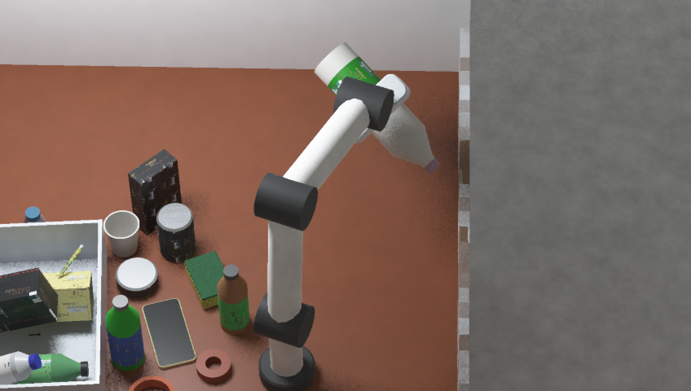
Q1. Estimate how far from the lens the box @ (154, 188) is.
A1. approximately 4.99 m

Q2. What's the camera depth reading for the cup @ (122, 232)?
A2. approximately 5.06 m

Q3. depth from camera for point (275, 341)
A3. approximately 4.73 m

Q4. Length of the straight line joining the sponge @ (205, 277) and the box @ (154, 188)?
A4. approximately 0.21 m

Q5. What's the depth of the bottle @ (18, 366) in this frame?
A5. approximately 4.72 m

